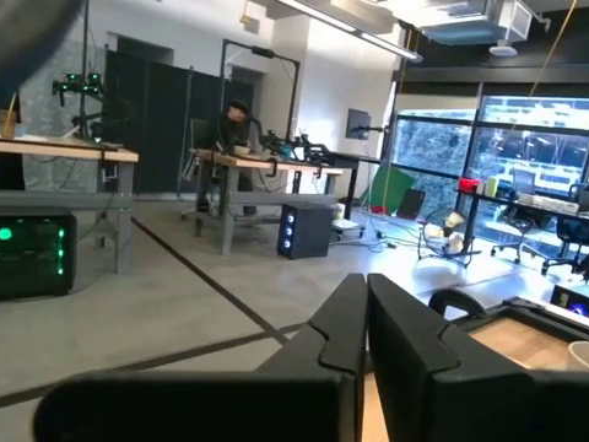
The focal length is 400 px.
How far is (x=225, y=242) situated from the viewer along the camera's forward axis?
356.5 cm

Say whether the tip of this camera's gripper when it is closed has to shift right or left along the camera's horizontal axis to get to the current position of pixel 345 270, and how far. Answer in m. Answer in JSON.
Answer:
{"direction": "right", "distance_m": 0.443}

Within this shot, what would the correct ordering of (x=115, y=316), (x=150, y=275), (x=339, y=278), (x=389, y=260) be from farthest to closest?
1. (x=389, y=260)
2. (x=339, y=278)
3. (x=150, y=275)
4. (x=115, y=316)

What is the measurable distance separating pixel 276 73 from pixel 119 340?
371.9 centimetres

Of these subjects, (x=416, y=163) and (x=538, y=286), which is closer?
(x=538, y=286)

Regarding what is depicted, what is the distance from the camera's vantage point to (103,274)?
2.86 metres

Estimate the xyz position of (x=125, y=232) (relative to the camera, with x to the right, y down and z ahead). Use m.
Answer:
(-1.143, 0.081, 2.824)

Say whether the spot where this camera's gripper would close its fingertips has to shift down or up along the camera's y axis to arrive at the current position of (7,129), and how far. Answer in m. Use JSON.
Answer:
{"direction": "up", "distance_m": 0.490}

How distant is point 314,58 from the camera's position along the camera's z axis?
4775mm

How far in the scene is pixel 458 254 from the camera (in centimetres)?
396.0

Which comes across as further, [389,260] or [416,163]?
[416,163]

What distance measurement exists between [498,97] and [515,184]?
1149 mm

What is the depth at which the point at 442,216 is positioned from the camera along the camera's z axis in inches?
172.09

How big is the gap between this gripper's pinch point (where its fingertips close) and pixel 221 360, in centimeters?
203.0

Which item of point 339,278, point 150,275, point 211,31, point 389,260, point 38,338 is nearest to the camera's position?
point 38,338

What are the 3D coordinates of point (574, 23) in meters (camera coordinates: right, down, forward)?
(2.830, -1.994, 3.745)

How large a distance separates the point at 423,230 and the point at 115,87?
11.762 ft

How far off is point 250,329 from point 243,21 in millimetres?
3870

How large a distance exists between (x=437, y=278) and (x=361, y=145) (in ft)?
6.79

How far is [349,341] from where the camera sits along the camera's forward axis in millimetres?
67

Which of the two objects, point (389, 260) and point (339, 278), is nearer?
point (339, 278)

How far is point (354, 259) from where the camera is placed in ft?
12.64

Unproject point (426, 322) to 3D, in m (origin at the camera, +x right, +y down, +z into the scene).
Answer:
(0.025, 0.019, 0.073)

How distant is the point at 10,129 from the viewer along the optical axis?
2.18 m

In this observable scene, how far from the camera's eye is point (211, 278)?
300.6 cm

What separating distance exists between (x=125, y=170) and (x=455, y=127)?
12.480 ft

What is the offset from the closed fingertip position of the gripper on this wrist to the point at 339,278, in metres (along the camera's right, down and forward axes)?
(0.361, 0.459, 3.206)
